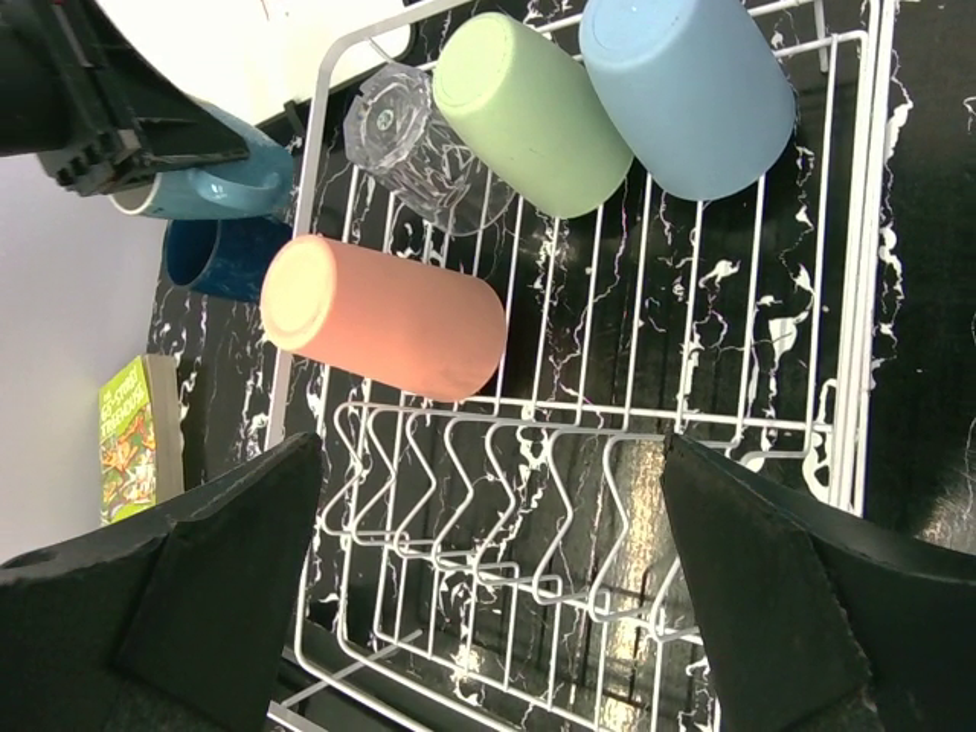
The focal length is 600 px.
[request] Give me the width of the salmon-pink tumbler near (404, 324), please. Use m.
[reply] Edge to edge, the salmon-pink tumbler near (404, 324) spans 0.067 m.
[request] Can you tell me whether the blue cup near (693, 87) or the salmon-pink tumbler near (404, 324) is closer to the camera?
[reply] When the blue cup near (693, 87) and the salmon-pink tumbler near (404, 324) are compared by distance to the camera, the closer is the blue cup.
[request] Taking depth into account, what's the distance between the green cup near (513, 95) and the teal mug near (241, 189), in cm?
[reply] Going straight from the green cup near (513, 95) to the teal mug near (241, 189) covers 19.8 cm.
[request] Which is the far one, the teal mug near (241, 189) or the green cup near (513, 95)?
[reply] Between the teal mug near (241, 189) and the green cup near (513, 95), the one lying at greater depth is the teal mug.
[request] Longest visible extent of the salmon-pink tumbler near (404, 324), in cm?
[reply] The longest side of the salmon-pink tumbler near (404, 324) is approximately 14.5 cm.
